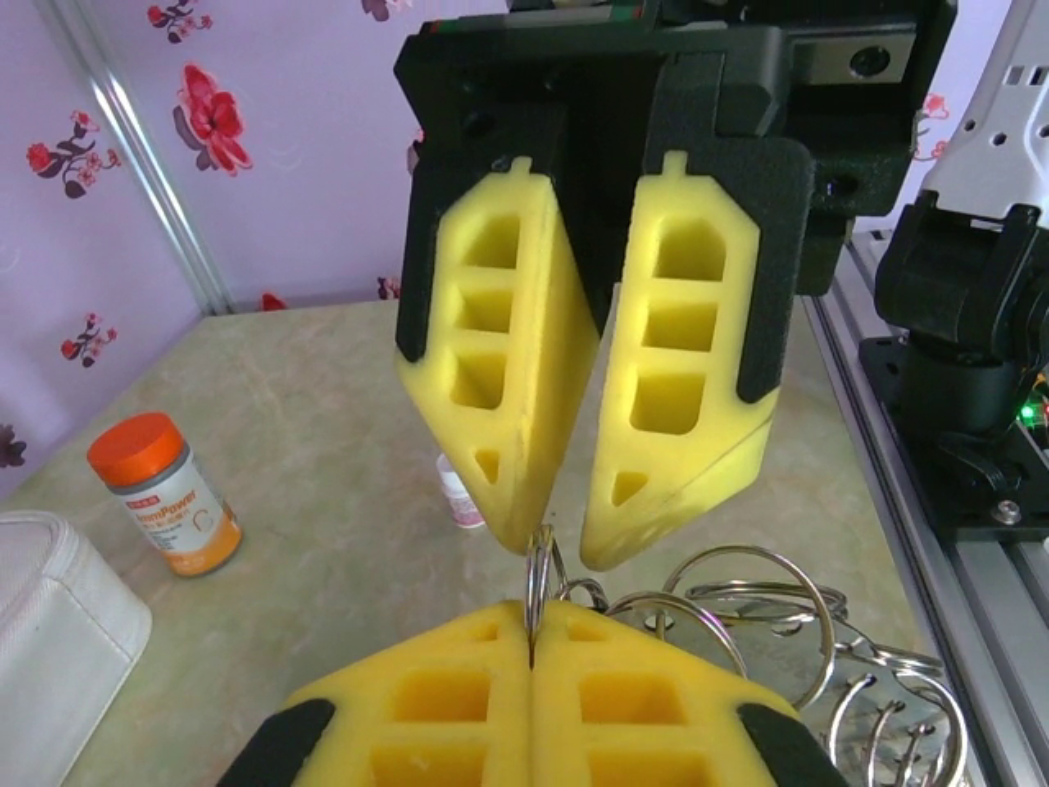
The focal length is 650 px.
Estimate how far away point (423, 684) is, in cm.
7.2
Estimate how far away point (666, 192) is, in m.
0.101
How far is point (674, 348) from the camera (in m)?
0.108
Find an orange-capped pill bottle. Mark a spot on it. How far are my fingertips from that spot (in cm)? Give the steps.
Where the fingertips would meet: at (532, 594), depth ≈ 9.5 cm
Orange-capped pill bottle: at (143, 458), depth ≈ 38.9 cm
Ahead = object depth − fingertip depth = 38.9 − 9.5 = 29.4 cm
Right of the fingertips ≈ -23.3 cm
Down from the fingertips ≈ 1.0 cm
Straight-line distance = √(ahead² + right² + down²) = √(29.4² + (-23.3)² + 1.0²) = 37.5 cm
